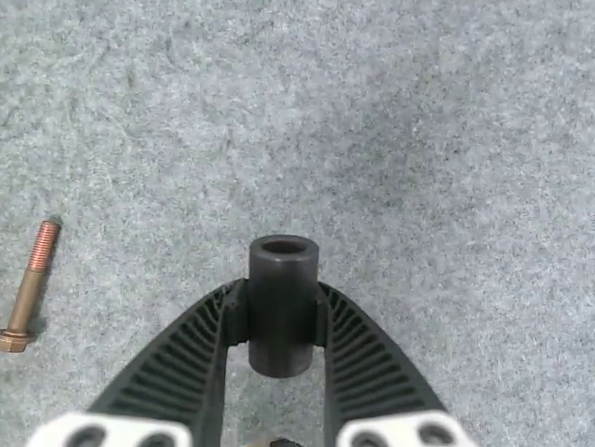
1. Can you estimate how wide the sleeve actually is in centimeters?
2.0 cm
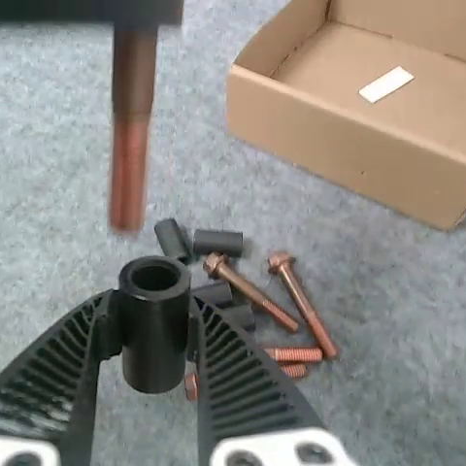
2. Can you estimate how wide the black sleeve actually is in centimeters?
1.9 cm
